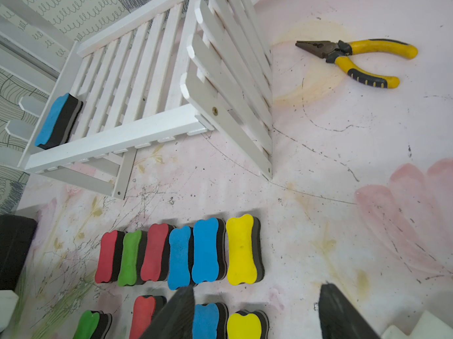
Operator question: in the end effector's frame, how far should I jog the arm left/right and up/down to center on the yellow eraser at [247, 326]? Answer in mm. Left 8 millimeters / down 141 millimeters
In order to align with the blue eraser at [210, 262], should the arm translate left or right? Left
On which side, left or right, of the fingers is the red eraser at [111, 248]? Left
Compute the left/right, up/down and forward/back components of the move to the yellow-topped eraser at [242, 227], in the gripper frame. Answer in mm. Left 15 millimeters / down 84 millimeters / forward 142 millimeters
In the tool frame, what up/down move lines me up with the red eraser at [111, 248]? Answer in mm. Down 166 millimeters
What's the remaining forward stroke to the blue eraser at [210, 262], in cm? 12.8 centimeters
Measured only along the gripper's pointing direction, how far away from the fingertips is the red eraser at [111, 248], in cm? 19.2 centimeters
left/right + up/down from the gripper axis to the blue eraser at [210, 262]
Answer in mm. Left 54 millimeters / down 121 millimeters
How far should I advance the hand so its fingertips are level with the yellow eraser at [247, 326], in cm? 7.1 centimeters
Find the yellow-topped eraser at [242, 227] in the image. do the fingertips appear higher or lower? Lower
